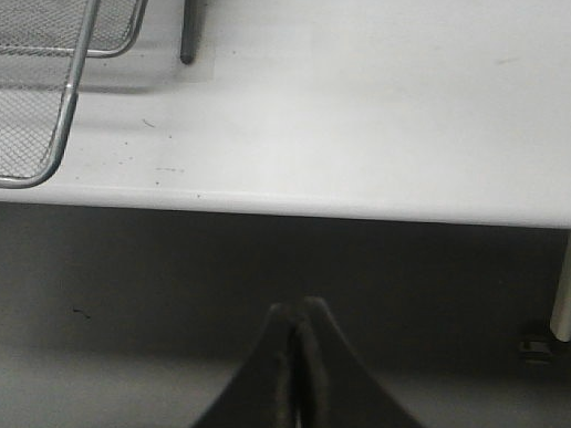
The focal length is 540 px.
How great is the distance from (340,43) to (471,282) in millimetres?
767

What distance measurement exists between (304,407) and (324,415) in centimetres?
1.7

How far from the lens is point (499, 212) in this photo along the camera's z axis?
36.8cm

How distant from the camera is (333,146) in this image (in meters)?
0.391

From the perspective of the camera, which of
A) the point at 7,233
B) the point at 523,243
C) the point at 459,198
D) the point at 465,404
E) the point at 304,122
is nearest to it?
the point at 459,198

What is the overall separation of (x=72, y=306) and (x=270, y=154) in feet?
2.801

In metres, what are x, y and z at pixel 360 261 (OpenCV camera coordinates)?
(0.150, 0.095, 1.092)

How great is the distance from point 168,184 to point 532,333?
87.4 centimetres

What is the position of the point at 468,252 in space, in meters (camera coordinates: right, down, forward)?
(0.363, 0.077, 1.083)

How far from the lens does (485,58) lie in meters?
0.407

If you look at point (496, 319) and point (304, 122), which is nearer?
point (304, 122)

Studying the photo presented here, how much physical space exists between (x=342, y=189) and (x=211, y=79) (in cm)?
13.4

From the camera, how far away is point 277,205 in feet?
1.251

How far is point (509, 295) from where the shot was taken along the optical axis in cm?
105.1

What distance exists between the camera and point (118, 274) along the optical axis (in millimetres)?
1116

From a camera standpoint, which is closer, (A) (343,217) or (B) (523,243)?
(A) (343,217)

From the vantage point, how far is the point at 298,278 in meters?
1.090

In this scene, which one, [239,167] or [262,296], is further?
[262,296]

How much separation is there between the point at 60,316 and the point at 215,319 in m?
0.310

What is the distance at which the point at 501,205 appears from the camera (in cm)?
36.9

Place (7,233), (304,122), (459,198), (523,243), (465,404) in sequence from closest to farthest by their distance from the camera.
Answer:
(459,198) → (304,122) → (465,404) → (523,243) → (7,233)

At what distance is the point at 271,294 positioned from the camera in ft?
3.551

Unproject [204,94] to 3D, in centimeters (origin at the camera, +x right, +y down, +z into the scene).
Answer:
(-6.2, -9.1, 41.1)
